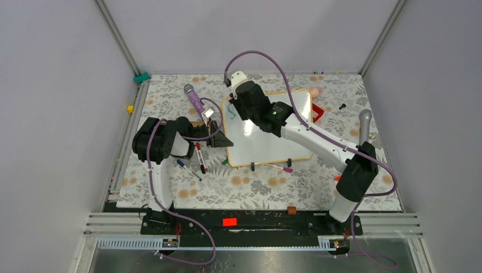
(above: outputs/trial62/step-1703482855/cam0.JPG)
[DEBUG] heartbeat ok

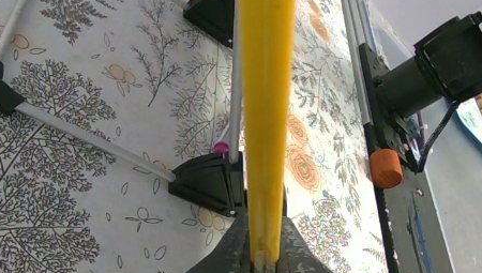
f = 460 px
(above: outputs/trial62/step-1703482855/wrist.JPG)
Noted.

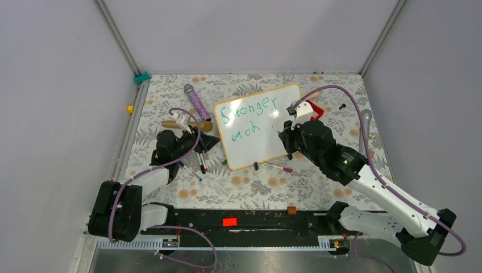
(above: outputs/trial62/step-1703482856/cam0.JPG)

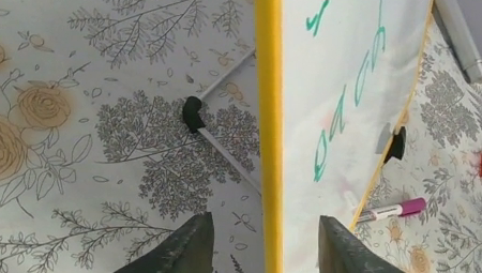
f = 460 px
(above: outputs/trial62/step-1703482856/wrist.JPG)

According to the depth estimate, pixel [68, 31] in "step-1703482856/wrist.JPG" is 11.7 inches from the camera.
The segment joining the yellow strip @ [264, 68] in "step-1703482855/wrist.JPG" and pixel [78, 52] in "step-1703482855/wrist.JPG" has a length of 8.5 inches.
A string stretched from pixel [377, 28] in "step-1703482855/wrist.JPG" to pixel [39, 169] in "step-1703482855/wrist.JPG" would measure 27.3 inches.
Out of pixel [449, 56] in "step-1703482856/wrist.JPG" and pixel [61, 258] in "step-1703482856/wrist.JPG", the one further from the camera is pixel [449, 56] in "step-1703482856/wrist.JPG".
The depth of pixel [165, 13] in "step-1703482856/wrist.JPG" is 13.9 inches.
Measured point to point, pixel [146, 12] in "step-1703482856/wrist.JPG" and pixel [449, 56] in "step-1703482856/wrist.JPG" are 19.0 inches apart.
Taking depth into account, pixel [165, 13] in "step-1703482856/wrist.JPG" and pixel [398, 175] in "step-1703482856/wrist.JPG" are 10.4 inches apart.
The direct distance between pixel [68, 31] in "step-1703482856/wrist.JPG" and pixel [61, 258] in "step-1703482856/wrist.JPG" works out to 5.6 inches.
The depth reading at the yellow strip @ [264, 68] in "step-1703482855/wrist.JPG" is 2.3 inches.
